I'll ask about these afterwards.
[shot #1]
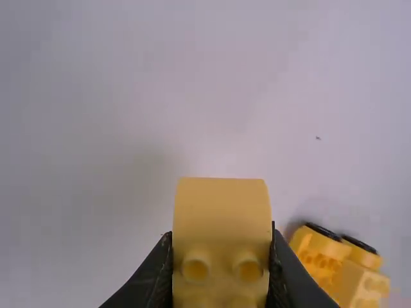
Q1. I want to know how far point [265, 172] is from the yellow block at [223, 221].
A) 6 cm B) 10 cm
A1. B)

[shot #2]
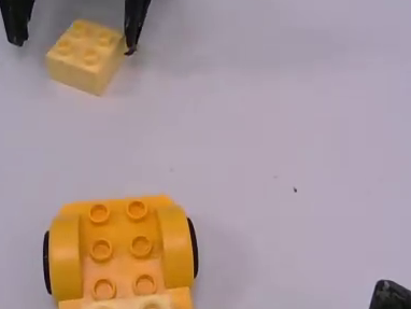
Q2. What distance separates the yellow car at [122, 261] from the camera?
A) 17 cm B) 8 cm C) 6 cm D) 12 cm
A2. A)

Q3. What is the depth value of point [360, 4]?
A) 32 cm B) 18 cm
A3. A)

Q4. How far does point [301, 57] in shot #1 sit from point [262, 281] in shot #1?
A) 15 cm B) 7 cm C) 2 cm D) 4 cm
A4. A)

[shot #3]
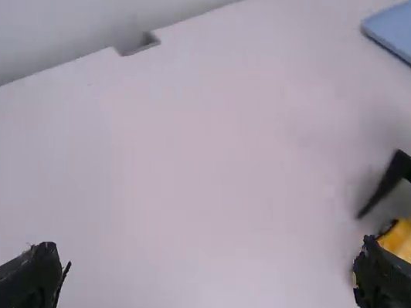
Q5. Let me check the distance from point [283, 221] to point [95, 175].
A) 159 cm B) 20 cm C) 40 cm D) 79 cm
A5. B)

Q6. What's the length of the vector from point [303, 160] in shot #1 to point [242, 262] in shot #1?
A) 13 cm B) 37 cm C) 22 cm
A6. A)

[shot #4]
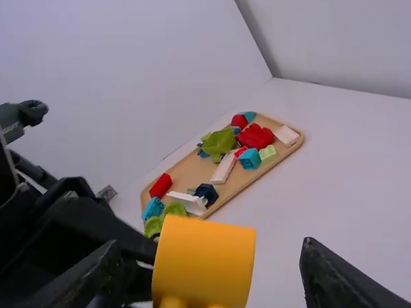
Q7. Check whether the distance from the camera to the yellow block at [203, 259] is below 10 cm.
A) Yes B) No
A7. A)

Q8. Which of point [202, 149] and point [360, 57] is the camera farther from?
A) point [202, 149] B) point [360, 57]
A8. A)

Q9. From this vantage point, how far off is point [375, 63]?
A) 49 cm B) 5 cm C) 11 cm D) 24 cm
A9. A)

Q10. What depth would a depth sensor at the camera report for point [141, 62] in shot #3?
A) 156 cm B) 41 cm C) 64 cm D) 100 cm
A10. B)

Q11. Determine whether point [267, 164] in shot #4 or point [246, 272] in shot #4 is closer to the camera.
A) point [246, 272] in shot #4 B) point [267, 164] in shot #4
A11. A)

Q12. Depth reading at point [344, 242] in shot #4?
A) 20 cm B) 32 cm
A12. B)

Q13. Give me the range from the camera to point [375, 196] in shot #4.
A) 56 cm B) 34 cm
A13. B)

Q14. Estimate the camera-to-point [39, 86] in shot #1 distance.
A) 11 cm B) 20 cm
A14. A)

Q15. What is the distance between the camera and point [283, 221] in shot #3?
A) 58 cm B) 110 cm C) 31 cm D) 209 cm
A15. C)

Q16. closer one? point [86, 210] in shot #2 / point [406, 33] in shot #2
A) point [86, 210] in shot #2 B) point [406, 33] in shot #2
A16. A)

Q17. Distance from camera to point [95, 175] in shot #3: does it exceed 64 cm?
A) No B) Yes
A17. A)

